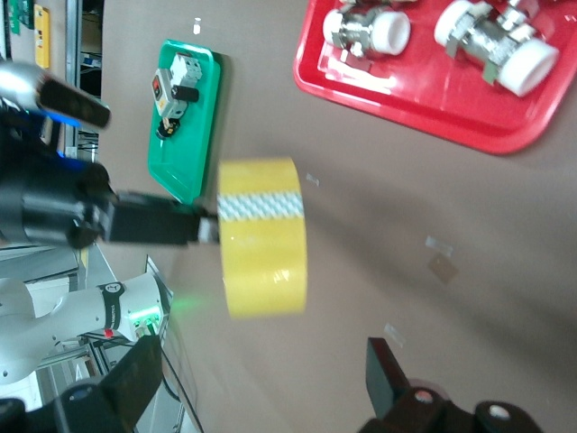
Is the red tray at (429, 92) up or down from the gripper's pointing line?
up
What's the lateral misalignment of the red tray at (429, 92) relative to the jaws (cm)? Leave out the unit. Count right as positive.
16.6
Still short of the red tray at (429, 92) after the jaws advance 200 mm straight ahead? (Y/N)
Y
